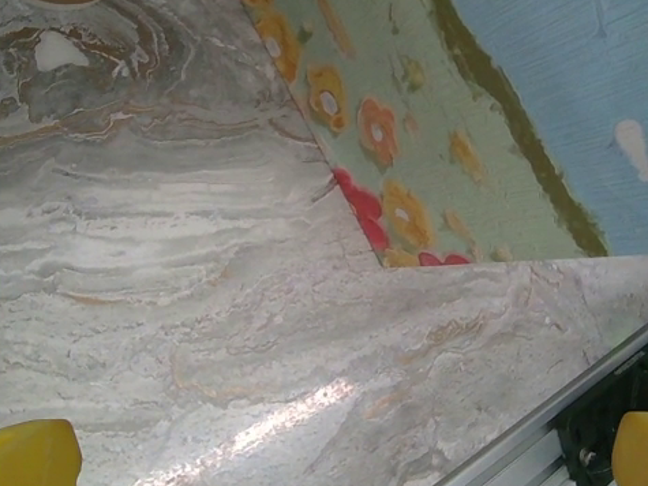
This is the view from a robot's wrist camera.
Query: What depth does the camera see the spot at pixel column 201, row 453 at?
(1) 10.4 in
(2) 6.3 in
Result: 1
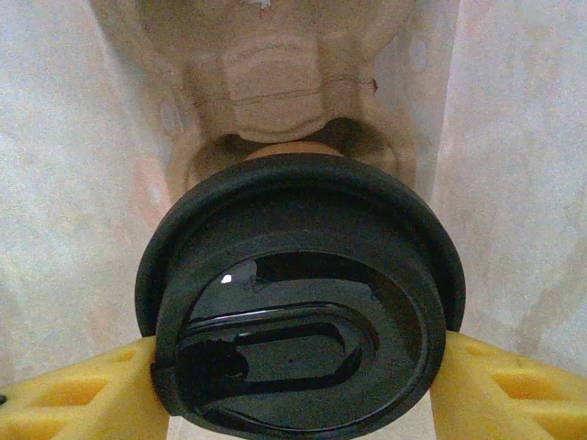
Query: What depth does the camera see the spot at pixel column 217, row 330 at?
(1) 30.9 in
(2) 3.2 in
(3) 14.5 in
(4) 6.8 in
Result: 2
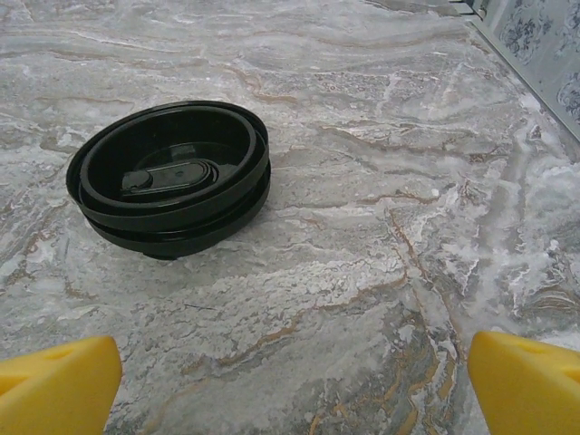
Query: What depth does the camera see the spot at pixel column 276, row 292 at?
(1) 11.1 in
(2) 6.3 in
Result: 2
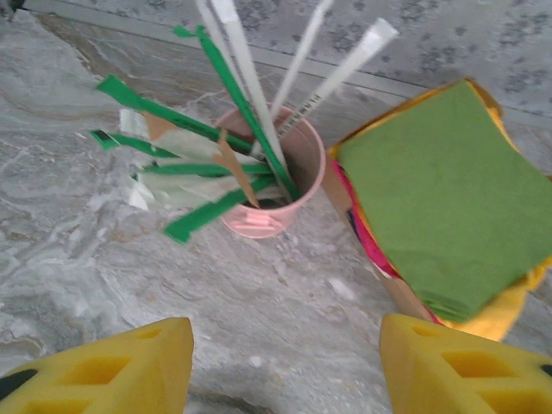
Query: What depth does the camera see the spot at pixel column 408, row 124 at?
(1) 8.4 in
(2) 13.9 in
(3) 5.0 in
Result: 2
